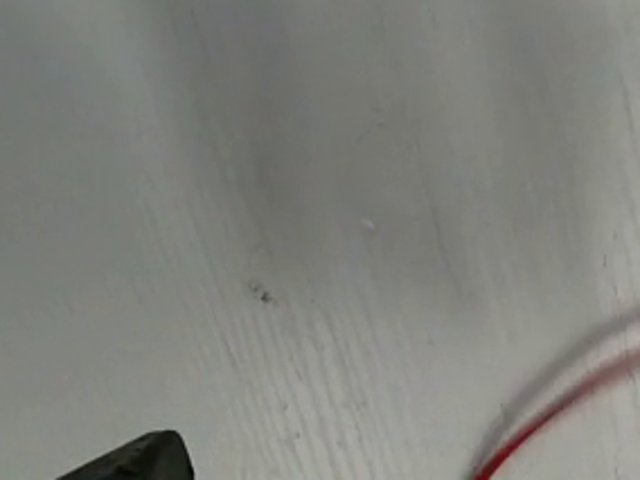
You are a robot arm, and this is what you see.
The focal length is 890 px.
How far away does the surface at <21, 372> sit from the point where this was shot? Roughly is fine.
Answer:
217 mm
Determine the distance from the surface at <512, 32> to the surface at <251, 255>. Roughly is fine.
Answer:
73 mm
Let me know whether the surface at <487, 197> is farther from the camera than 80 mm.
Answer:
yes
Give me the range from the camera to the surface at <528, 228>. Roughly is fine.
Answer:
192 mm
Is the camera closer to the surface at <512, 32> than to the surface at <235, 386>?
Answer:
yes
Checking: how far is the surface at <251, 255> from my camera right now? Roughly is fine.
Answer:
202 mm
Please determine how far apart the surface at <235, 386> and the surface at <21, 372> are. Roughly is fine.
Answer:
50 mm
